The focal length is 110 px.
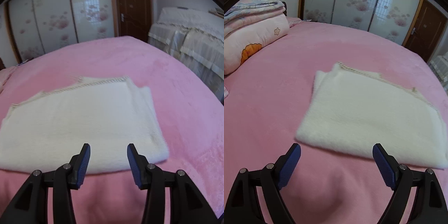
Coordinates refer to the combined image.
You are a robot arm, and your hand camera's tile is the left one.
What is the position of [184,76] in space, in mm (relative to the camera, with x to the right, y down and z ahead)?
(336, -170, 387)

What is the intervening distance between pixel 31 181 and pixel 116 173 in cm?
15.6

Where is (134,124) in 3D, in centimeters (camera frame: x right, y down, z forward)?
(5.1, 2.9, 23.5)

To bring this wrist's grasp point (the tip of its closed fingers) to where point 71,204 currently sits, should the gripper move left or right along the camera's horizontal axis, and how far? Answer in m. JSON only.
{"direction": "left", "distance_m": 0.018}

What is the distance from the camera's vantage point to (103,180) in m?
0.161

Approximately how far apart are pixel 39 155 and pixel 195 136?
394 mm

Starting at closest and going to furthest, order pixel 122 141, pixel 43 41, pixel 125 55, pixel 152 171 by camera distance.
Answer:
pixel 152 171, pixel 122 141, pixel 125 55, pixel 43 41

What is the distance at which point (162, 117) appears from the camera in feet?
0.821

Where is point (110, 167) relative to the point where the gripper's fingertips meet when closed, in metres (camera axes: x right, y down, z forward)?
(0.001, 0.059, 0.051)

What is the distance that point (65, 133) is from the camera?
0.761ft

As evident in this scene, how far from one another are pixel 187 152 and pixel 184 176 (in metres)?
0.186

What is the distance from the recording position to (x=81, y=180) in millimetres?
61

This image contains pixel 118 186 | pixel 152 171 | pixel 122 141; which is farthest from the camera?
pixel 122 141

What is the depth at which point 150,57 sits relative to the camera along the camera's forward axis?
1.757 ft

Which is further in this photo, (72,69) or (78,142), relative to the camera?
(72,69)

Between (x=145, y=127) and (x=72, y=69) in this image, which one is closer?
(x=145, y=127)

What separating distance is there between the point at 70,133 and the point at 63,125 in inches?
1.41

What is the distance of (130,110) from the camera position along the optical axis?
0.264m

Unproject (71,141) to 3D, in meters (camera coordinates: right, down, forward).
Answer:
(-0.090, 0.065, 0.217)

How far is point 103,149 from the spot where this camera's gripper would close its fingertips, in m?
0.084

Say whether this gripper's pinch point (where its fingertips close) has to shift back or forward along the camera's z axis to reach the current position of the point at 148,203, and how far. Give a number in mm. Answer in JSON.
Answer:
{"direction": "back", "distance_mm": 89}

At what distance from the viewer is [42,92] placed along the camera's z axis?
36.5cm

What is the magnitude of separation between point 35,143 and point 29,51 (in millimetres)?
2253

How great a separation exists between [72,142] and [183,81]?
0.471 m

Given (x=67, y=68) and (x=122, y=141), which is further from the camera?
(x=67, y=68)

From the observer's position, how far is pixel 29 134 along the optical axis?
0.233 m

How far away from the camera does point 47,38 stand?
132.1cm
